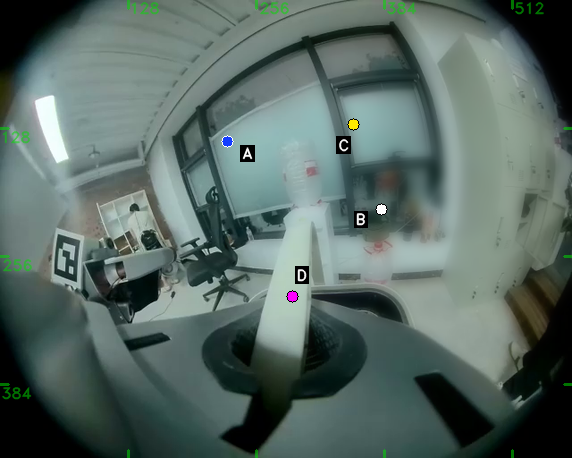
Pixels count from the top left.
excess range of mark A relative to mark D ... 5 feet
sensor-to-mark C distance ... 3 feet
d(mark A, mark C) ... 5 feet
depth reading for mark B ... 5 feet
